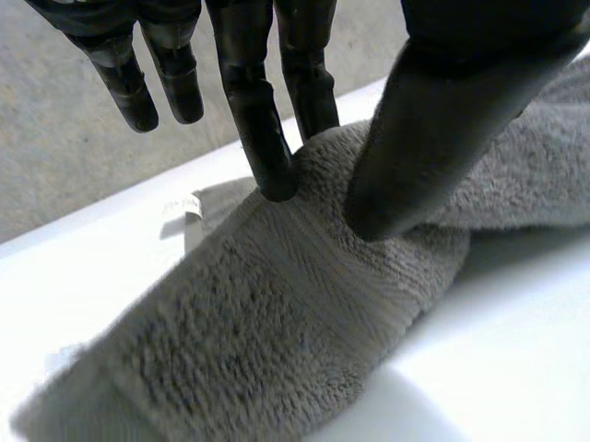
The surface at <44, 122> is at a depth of 56 centimeters.
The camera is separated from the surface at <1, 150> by 54 centimeters.
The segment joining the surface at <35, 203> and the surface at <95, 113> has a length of 17 centimeters.
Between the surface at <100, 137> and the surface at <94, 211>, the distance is 13 centimeters.
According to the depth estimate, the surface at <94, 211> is 57 centimeters from the camera.
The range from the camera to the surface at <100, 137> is 60 centimeters.
